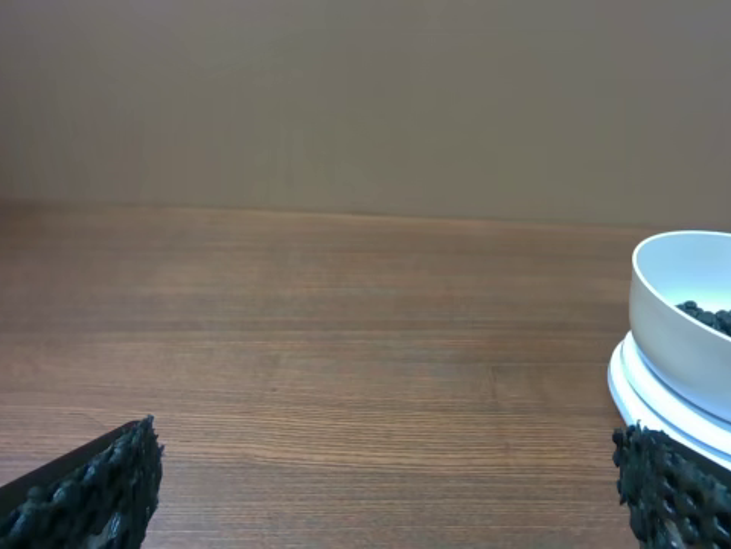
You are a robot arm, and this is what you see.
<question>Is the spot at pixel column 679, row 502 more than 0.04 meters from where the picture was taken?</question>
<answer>yes</answer>
